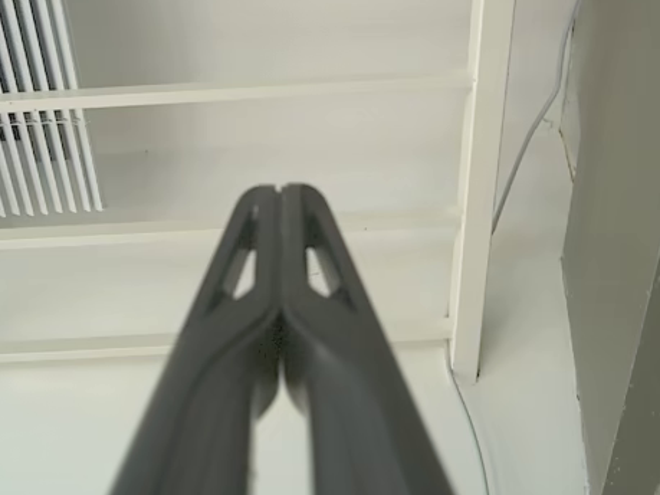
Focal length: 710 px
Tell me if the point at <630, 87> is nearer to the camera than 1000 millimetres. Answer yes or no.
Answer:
Yes.
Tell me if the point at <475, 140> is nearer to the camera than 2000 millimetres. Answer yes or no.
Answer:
Yes.
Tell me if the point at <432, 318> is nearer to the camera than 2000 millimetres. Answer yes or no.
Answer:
Yes.
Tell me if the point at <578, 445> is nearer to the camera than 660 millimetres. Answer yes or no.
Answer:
No.
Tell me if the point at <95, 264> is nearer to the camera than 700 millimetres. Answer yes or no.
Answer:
No.
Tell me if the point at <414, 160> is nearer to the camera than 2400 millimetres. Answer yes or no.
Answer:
Yes.
